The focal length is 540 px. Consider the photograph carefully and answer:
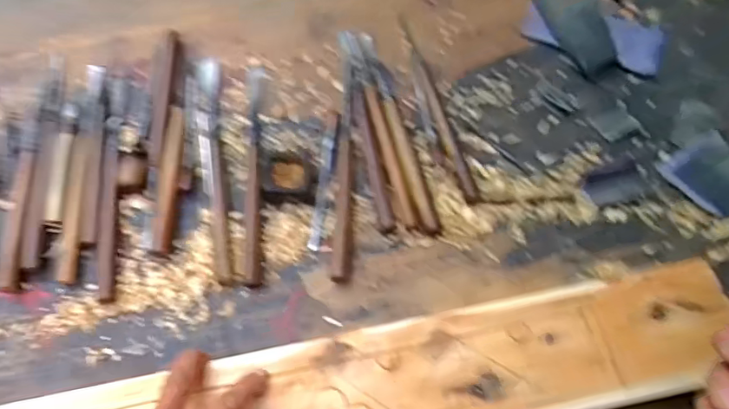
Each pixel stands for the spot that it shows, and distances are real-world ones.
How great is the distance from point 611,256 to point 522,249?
0.084 meters

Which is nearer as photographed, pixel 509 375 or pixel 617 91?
pixel 509 375

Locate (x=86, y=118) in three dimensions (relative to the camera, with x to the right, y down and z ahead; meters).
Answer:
(-0.295, -0.091, 0.556)

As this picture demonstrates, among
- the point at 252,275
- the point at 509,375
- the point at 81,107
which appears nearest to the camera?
the point at 509,375

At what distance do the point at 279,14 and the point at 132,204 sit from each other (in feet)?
0.910

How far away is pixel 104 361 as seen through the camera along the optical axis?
0.462m

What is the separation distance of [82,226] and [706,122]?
24.82 inches

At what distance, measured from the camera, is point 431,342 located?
45.3cm

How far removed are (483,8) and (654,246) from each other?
0.327m

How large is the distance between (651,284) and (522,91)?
0.232 meters

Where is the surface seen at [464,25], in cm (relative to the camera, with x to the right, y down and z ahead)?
(11.4, -20.6, 63.5)

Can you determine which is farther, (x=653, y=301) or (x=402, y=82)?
(x=402, y=82)

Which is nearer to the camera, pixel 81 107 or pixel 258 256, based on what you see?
pixel 258 256

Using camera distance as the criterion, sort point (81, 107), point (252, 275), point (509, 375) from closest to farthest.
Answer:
1. point (509, 375)
2. point (252, 275)
3. point (81, 107)

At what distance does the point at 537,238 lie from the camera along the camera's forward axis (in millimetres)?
523

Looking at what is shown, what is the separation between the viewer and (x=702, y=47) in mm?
654

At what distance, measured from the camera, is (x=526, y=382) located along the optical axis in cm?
44.6

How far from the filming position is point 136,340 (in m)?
0.471

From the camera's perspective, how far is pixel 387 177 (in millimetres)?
536

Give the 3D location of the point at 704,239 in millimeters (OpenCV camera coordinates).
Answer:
(322, 34, 536)

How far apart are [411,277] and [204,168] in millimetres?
234

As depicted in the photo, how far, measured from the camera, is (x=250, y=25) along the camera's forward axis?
0.626 meters

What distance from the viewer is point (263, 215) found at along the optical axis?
0.522 metres
